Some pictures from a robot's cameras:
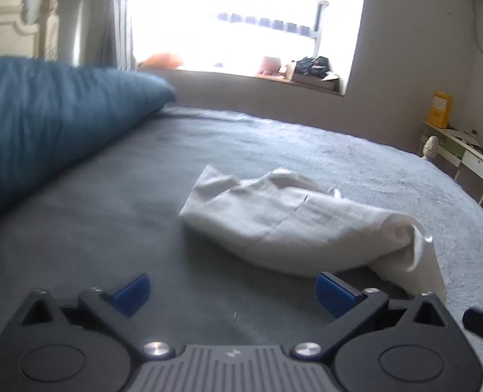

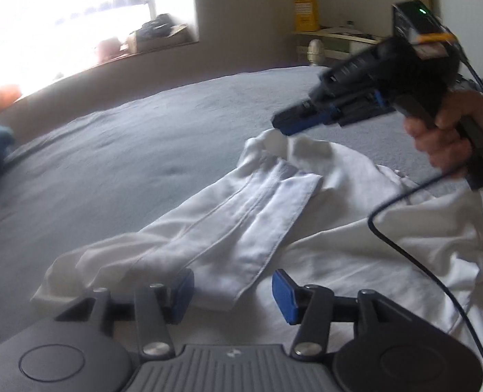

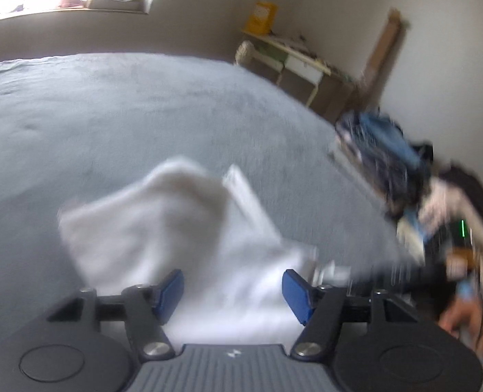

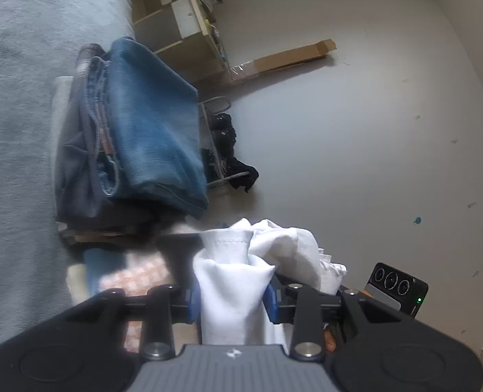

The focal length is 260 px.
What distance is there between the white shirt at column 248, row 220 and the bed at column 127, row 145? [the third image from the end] About 333 mm.
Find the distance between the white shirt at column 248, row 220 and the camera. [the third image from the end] About 229 mm from the camera.
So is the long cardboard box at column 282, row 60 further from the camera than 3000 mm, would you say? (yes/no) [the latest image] No.
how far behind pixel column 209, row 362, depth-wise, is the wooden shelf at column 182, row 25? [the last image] Around 971 mm deeper.
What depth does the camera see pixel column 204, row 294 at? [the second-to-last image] The camera is 220 mm from pixel column 204, row 294.
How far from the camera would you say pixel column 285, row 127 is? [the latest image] I'd estimate 1453 mm.
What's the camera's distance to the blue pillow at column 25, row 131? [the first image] I'd estimate 317 mm.
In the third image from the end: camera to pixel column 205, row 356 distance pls Roughly 55 mm from the viewpoint.
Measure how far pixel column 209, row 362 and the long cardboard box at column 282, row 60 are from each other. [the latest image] Best guess: 1600 mm.
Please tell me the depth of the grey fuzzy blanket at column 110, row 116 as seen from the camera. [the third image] Somewhere near 414 mm.
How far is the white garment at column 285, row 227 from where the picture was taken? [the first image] Its depth is about 319 mm.
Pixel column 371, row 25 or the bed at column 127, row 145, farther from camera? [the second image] I'd go with pixel column 371, row 25.
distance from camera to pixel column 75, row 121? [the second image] Maybe 657 mm.
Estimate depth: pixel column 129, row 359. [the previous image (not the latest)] I'd say 50 mm.
